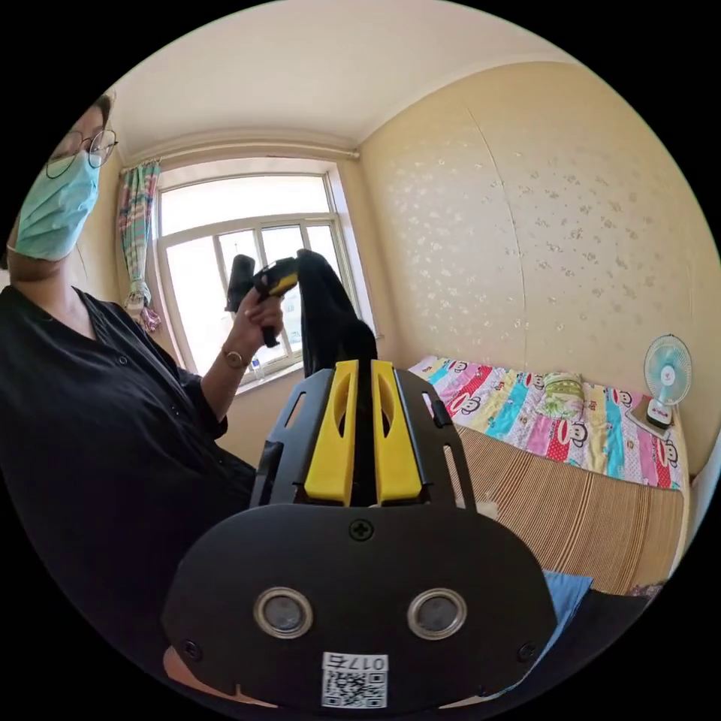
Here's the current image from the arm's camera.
**Question:** Please tell me the depth of the spot at <463, 206> as seen from the camera. Tell me briefly.
**Answer:** Close to 1.47 m.

**Question:** Estimate the distance from the camera to the spot at <450, 288>. Answer in a sentence.
**Answer:** I'd say 1.97 m.

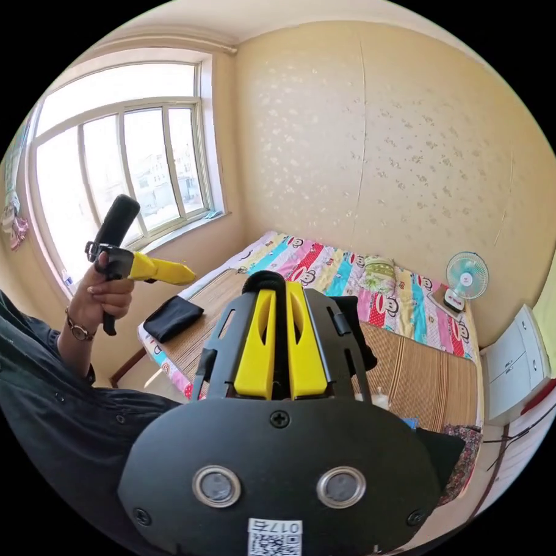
**Question:** Please tell me the depth of the spot at <365, 271> as seen from the camera. Tell me briefly.
**Answer:** Close to 1.62 m.

**Question:** Estimate the distance from the camera to the spot at <185, 158>. Answer in a sentence.
**Answer:** I'd say 1.72 m.

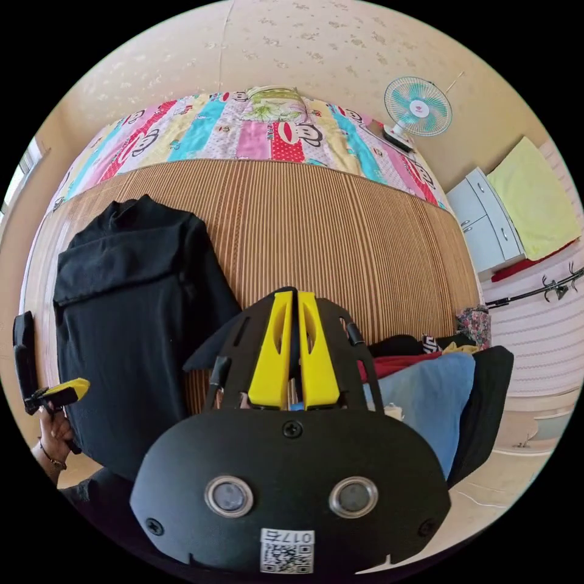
**Question:** Please tell me the depth of the spot at <216, 180> as seen from the camera. Tell me briefly.
**Answer:** Close to 0.43 m.

**Question:** Estimate the distance from the camera to the spot at <424, 285>. Answer in a sentence.
**Answer:** I'd say 0.49 m.

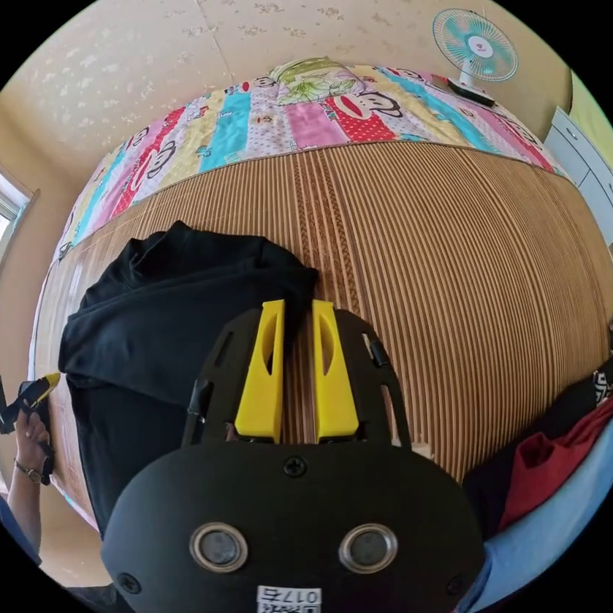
**Question:** Please tell me the depth of the spot at <286, 280> as seen from the camera. Tell me briefly.
**Answer:** Close to 0.28 m.

**Question:** Estimate the distance from the camera to the spot at <396, 344>. Answer in a sentence.
**Answer:** I'd say 0.26 m.

